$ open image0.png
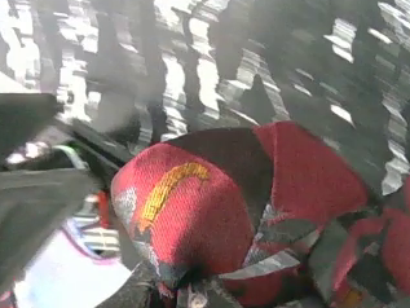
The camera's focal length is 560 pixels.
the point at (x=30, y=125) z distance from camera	13 inches
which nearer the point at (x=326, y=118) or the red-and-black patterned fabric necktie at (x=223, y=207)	The red-and-black patterned fabric necktie at (x=223, y=207)
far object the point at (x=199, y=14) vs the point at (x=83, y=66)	The point at (x=83, y=66)
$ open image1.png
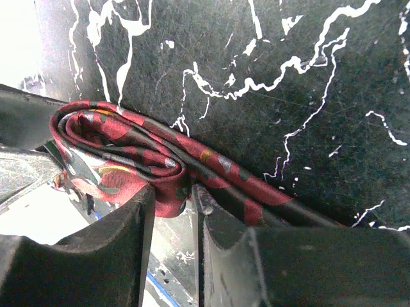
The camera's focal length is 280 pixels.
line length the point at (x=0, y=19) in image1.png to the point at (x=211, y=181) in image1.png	9 inches
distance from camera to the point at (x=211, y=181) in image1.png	5 inches
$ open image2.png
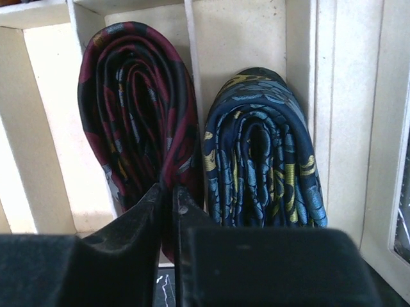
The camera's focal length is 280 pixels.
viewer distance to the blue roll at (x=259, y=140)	6 inches
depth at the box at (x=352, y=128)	6 inches
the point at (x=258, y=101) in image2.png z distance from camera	4 inches
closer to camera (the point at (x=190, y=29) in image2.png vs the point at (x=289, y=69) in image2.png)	The point at (x=190, y=29) in image2.png
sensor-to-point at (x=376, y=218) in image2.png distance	6 inches
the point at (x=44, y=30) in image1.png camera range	7 inches
